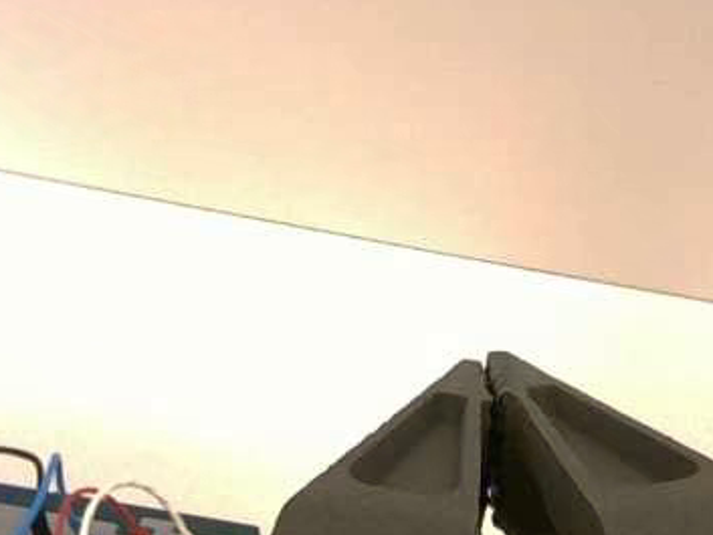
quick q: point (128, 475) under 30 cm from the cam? no
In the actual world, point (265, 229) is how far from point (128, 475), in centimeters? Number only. 22.9
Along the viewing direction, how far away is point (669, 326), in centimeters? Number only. 59.7
